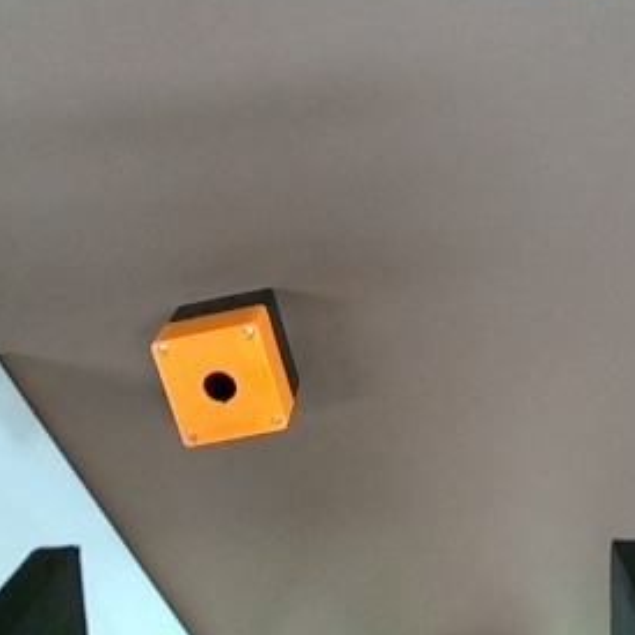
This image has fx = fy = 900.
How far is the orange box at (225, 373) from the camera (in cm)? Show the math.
Physical span ≈ 9.5 cm
Endpoints: (211, 300), (238, 436)
Span in pixels = √((238 - 211)² + (436 - 300)²) = 139 px
Distance = focal length · physical span / span in pixels = 900 · 9.5 / 139 = 61.5 cm
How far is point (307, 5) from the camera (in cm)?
56.6
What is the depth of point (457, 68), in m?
0.574
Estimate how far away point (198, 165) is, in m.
0.599
